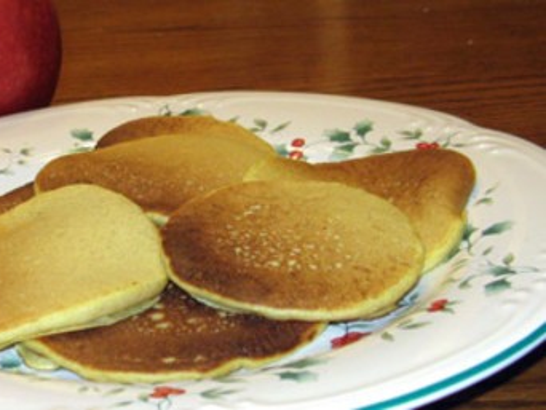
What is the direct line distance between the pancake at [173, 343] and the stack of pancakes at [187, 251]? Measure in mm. About 41 millimeters
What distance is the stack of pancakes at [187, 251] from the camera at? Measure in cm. About 72.5 centimeters
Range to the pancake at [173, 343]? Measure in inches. About 27.5 inches
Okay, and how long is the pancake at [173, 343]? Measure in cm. About 10.2 centimeters
